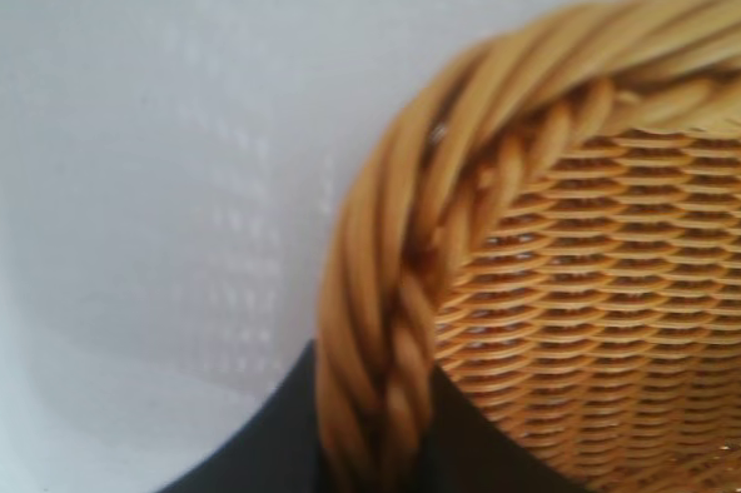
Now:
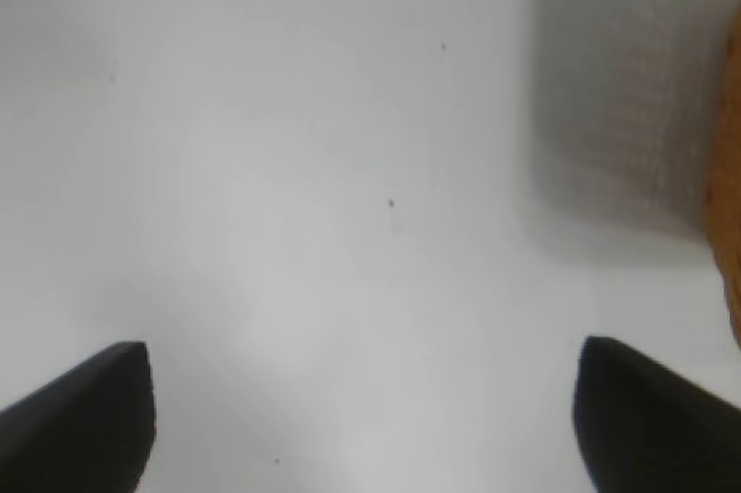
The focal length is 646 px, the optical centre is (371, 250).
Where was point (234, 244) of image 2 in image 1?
out of view
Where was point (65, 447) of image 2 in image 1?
on the gripper
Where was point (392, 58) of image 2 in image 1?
out of view
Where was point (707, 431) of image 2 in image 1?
on the gripper
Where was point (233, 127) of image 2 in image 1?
out of view
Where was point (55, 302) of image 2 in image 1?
out of view
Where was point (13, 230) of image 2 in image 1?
out of view
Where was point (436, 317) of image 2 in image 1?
out of view
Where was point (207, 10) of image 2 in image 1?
out of view
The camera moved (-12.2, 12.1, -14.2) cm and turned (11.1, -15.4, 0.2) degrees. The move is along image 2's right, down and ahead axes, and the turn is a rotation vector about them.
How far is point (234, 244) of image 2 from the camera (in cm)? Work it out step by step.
In image 1: out of view, so can't triangulate
Depth ≈ 33.2 cm
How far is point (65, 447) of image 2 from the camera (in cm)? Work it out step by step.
In image 1: it moves with the camera, so can't triangulate
Depth ≈ 8.7 cm
